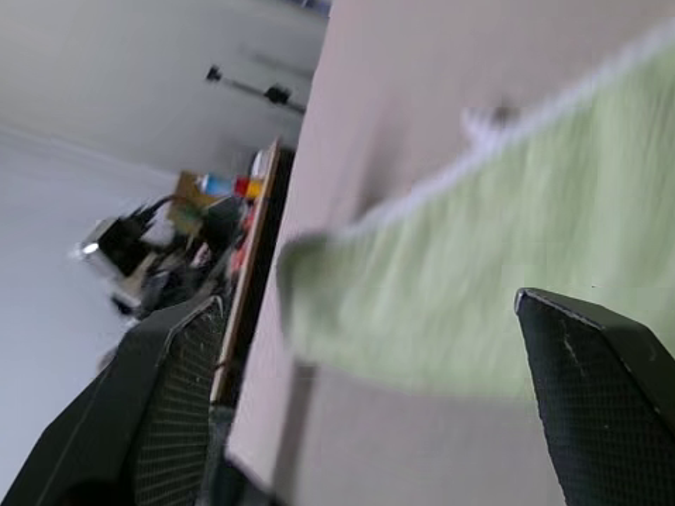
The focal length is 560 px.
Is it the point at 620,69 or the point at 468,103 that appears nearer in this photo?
the point at 620,69

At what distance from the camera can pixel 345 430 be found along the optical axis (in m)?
0.367

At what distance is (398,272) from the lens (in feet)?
1.125

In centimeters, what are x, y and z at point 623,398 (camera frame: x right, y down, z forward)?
(3.6, 1.8, 7.0)

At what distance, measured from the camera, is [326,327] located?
44.3 centimetres

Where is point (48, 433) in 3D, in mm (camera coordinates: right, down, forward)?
(-33, 20, 61)

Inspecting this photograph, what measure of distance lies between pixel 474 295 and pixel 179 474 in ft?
0.662

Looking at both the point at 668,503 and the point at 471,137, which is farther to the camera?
the point at 471,137

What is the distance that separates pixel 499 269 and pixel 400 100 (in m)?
0.235

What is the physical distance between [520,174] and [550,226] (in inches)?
1.40

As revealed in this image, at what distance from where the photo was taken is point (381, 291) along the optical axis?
36.1 centimetres

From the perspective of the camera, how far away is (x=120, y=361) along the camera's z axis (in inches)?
2.74

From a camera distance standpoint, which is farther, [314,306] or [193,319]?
[314,306]

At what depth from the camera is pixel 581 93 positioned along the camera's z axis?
21.8cm

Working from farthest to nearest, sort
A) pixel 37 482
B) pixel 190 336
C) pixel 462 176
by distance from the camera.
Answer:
pixel 462 176, pixel 190 336, pixel 37 482

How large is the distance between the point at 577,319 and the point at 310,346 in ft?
1.270

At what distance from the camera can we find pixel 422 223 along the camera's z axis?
1.081 feet

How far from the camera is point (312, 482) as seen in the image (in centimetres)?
40.3

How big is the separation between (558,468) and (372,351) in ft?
0.881

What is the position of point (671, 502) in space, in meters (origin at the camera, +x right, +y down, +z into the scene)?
(0.037, 0.028, 0.062)

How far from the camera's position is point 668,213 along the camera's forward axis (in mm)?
170

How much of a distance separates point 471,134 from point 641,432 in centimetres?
25.4

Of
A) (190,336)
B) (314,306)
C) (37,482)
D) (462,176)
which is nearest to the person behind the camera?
(37,482)
